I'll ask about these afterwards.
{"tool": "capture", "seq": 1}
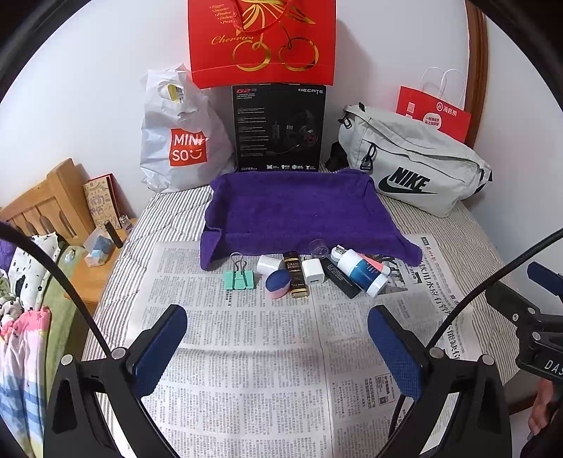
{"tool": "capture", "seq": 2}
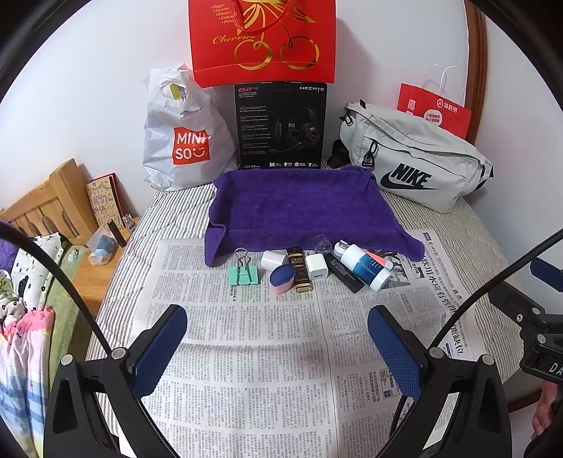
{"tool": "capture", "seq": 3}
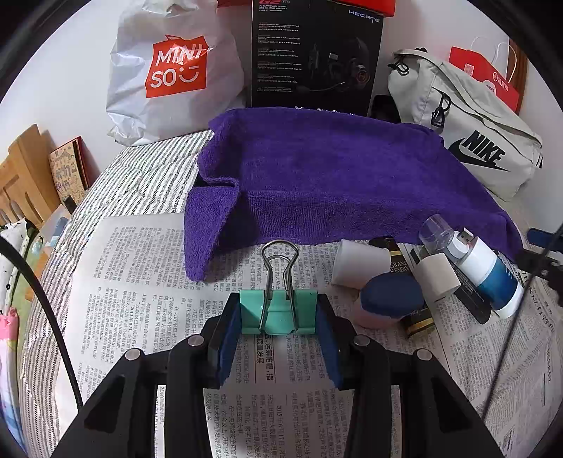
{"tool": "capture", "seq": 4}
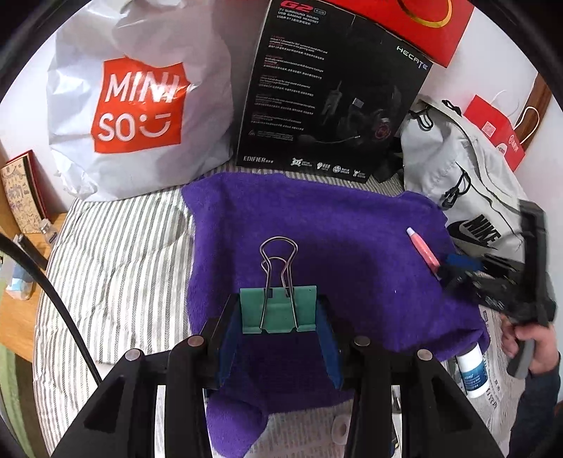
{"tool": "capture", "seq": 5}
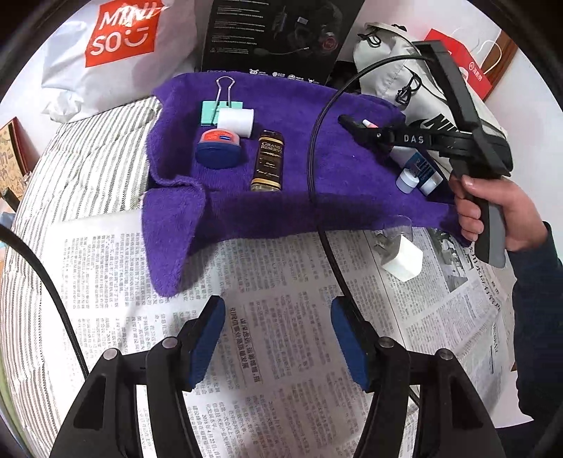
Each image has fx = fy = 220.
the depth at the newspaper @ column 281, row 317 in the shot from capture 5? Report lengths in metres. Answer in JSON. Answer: {"estimate_m": 0.129}
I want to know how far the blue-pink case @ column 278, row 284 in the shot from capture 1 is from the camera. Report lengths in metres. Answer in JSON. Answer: {"estimate_m": 0.275}
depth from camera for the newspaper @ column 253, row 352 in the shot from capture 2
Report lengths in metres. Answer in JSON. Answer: {"estimate_m": 0.232}
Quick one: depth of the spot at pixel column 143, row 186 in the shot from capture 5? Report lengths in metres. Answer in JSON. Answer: {"estimate_m": 0.146}
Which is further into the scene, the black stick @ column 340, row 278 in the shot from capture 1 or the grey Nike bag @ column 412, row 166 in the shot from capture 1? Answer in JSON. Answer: {"estimate": "grey Nike bag"}
